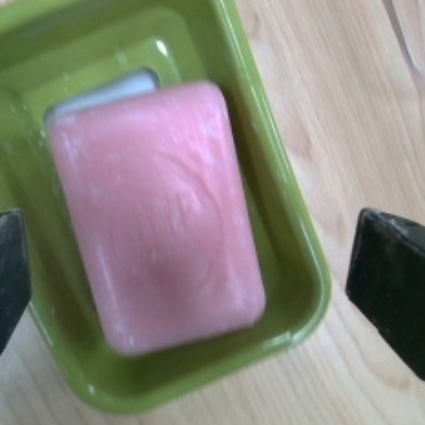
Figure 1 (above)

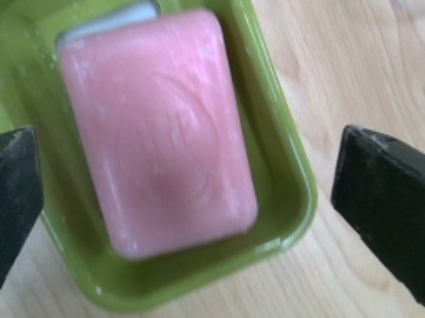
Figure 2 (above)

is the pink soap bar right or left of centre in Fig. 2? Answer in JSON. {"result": "left"}
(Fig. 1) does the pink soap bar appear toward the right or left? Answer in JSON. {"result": "left"}
